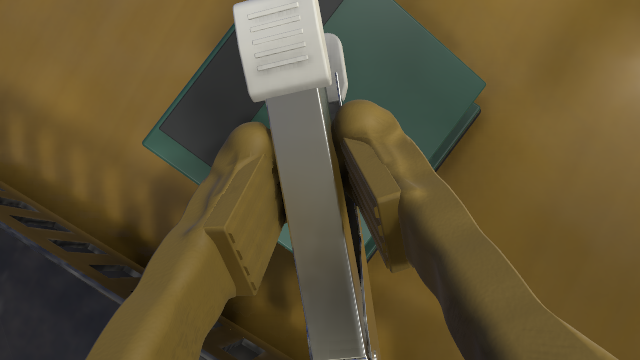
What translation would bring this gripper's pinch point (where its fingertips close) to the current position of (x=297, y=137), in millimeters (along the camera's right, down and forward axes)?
(-4, -4, -15)

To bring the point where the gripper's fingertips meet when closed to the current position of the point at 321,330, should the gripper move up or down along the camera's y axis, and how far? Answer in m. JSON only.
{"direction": "down", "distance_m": 0.045}

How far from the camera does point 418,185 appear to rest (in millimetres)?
98

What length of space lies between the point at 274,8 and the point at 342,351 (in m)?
0.086

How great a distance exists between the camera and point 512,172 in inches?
9.43

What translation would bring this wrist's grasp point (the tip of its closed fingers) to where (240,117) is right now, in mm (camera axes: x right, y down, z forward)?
(-29, -18, 53)

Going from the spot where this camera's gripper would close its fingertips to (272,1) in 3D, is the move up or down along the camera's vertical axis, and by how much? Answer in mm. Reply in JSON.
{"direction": "up", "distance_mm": 37}

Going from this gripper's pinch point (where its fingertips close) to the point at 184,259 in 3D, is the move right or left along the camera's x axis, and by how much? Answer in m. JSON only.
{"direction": "left", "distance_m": 0.026}

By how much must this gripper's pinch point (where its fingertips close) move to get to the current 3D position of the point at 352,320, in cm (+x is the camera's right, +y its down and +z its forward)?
(1.0, 4.2, -1.6)

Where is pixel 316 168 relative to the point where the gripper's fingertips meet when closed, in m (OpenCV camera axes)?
(0.001, 0.004, -0.016)

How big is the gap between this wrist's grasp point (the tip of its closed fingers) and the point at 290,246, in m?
0.072

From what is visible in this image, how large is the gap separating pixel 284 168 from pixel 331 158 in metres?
0.012

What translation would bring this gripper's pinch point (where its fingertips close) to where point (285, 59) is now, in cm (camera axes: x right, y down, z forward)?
(-0.7, -2.3, -1.9)

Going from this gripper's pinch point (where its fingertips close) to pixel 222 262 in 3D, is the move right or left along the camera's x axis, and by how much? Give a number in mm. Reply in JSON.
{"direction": "left", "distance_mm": 20}

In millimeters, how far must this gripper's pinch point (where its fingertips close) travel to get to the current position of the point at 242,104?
64

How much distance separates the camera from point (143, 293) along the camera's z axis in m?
0.092

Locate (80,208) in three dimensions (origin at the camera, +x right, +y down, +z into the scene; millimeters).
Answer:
(-137, 16, 275)

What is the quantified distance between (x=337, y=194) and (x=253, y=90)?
33 mm

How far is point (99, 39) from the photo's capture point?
0.289m

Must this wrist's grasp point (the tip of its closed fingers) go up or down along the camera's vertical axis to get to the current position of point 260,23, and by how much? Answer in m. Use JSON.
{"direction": "up", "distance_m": 0.032}
